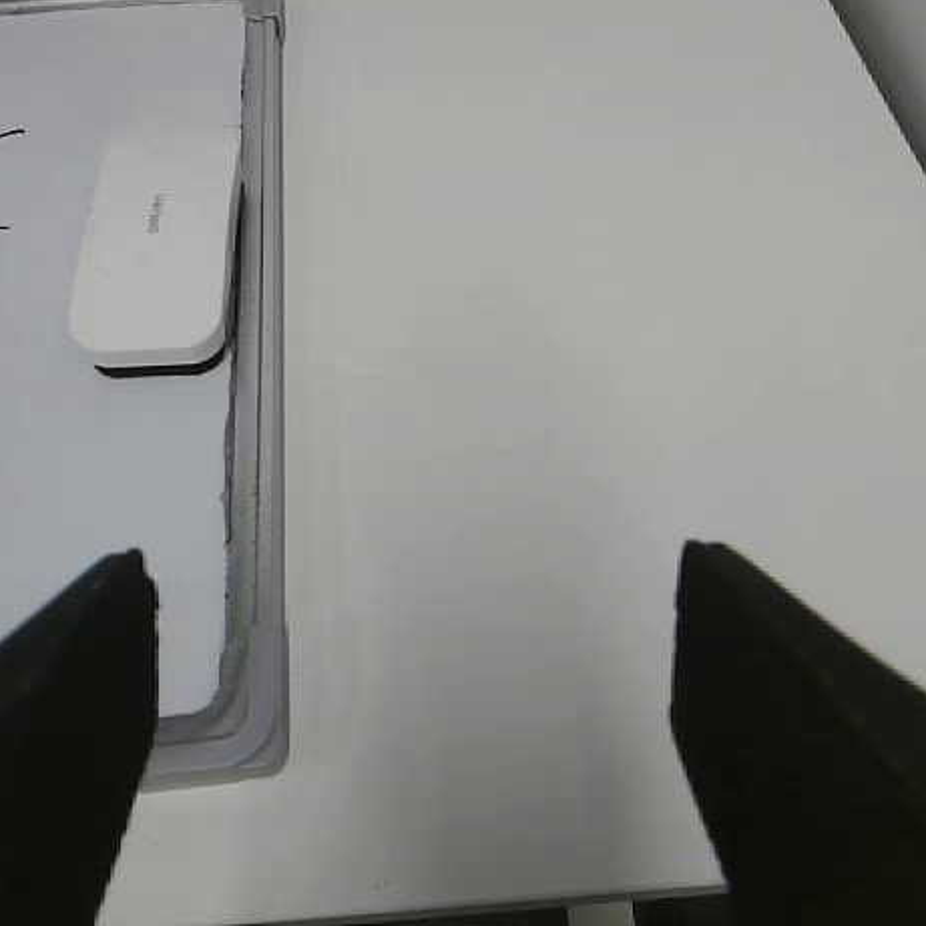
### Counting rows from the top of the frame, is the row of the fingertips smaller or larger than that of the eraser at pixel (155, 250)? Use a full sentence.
The row number is larger for the fingertips.

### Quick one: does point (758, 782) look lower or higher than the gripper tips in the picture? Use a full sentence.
In the picture, point (758, 782) appears lower than the gripper tips.

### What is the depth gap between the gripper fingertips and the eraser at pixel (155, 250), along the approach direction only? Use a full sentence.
Along the tool axis, the eraser at pixel (155, 250) sits beyond the tool tip by 11.7 in.

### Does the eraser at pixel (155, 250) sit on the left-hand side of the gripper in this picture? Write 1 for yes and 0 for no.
1

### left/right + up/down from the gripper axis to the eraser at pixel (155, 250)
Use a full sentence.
The alignment correction needed for the eraser at pixel (155, 250) in the tool frame is 3.9 in left and 1.4 in down.

